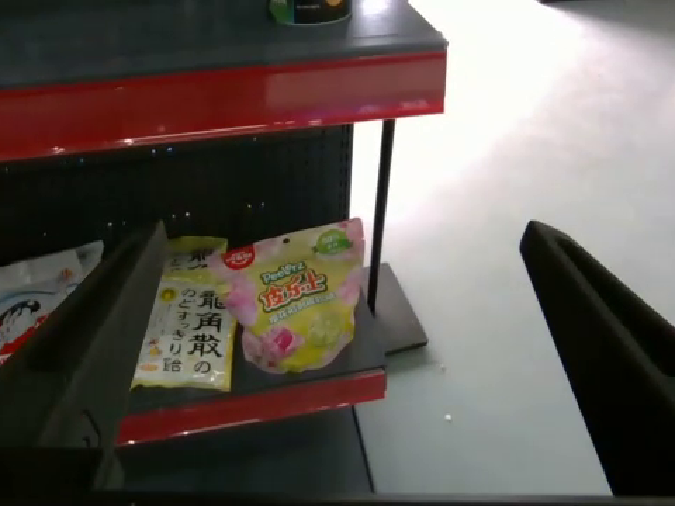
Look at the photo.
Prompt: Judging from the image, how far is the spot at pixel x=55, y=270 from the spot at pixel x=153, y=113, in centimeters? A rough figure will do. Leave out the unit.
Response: 48

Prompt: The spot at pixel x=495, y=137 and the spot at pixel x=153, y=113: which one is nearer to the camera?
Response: spot at pixel x=153, y=113

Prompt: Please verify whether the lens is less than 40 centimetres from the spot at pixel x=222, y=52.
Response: yes

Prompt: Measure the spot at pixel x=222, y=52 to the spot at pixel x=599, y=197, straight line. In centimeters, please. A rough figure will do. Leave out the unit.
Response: 156

